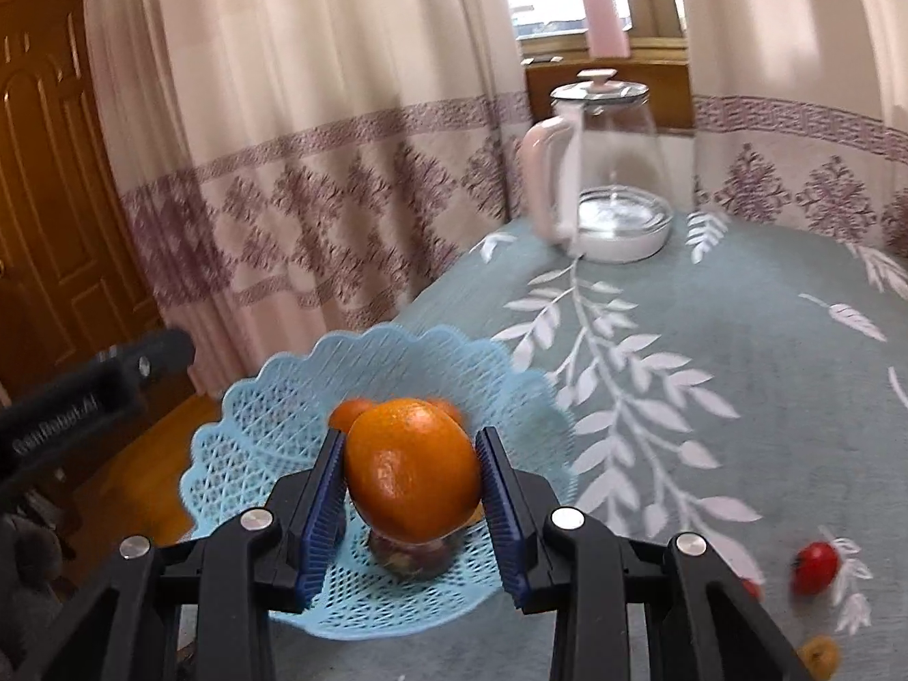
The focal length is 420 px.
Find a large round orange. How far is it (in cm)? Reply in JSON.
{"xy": [409, 462], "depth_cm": 10.2}
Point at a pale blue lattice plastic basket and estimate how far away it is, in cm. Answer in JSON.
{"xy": [270, 431], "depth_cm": 26.9}
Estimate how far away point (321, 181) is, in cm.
78.6
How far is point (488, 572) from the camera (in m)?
0.171
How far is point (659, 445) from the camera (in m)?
0.229
